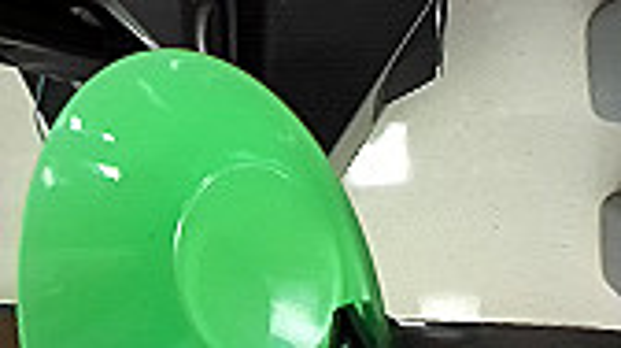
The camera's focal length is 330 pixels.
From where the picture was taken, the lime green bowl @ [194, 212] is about 18.6 centimeters away.
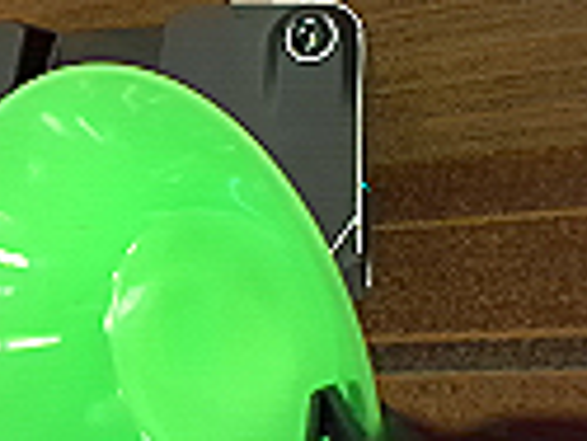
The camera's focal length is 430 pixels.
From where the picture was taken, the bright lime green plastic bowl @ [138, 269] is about 17.3 centimeters away.
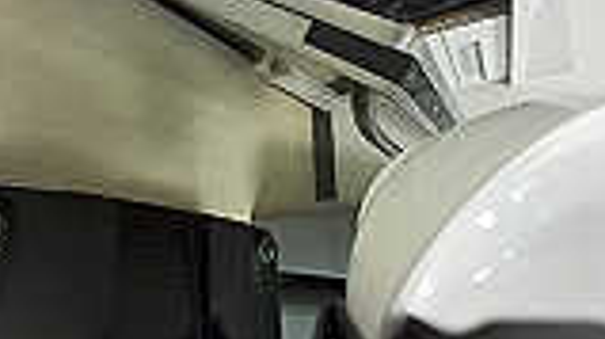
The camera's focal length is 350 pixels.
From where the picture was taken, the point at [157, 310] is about 56.9 centimeters away.
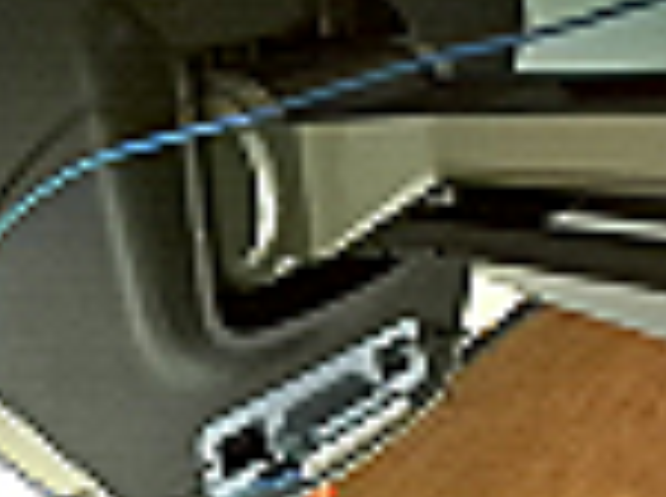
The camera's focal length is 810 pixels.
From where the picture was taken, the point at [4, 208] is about 42.7 centimeters away.
